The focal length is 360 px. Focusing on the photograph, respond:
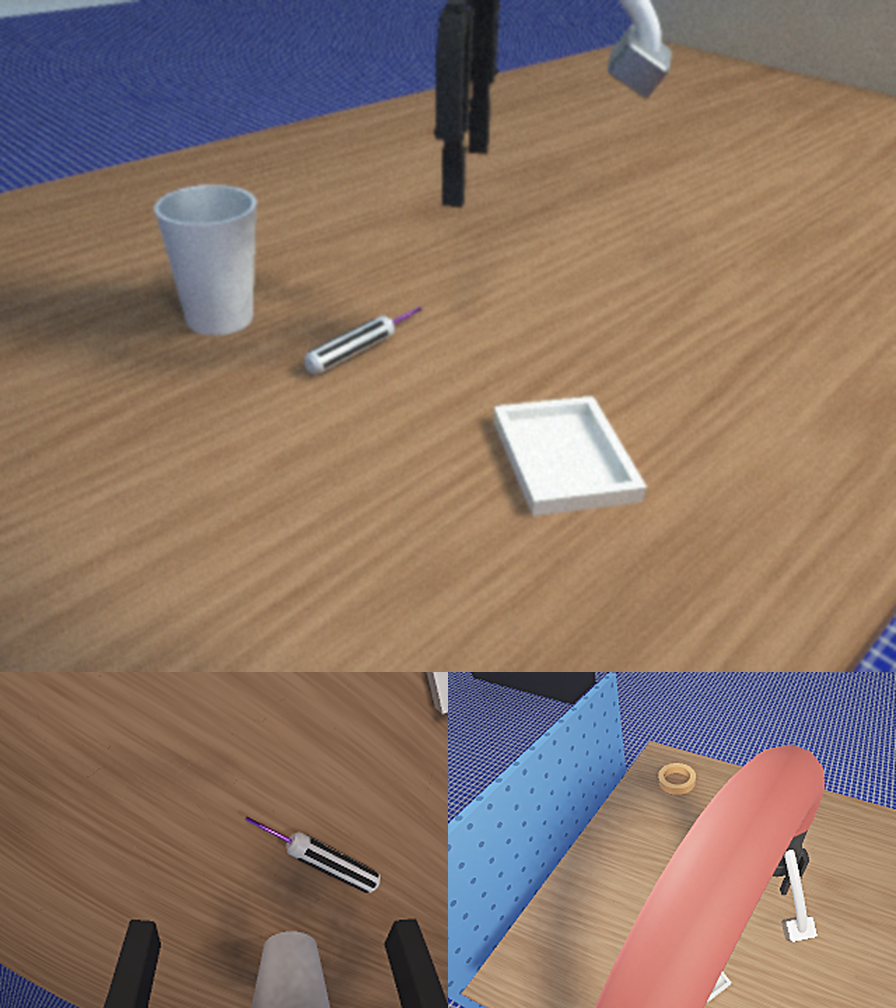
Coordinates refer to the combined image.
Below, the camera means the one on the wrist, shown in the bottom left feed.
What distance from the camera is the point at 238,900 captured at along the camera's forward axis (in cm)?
30.3

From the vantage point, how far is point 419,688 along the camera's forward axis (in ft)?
0.59

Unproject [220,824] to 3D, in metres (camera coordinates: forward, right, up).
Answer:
(0.258, -0.003, 0.011)

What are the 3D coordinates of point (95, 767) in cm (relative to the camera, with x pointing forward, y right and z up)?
(24.2, -9.1, 4.9)

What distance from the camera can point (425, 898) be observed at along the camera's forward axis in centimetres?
28.2

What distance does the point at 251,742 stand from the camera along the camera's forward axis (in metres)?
0.22

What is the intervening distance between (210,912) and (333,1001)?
210 millimetres

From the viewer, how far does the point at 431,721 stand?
192mm

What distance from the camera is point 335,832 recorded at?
25.0 centimetres

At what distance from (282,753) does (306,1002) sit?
7.26 inches

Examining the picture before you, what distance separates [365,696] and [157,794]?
0.498ft

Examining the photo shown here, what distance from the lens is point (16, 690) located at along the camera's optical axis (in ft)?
0.69

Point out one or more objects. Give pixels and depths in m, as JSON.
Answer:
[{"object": "cup", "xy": [290, 999], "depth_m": 0.258}, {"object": "screwdriver", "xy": [327, 860], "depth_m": 0.244}]

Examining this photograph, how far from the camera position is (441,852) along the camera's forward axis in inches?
9.89
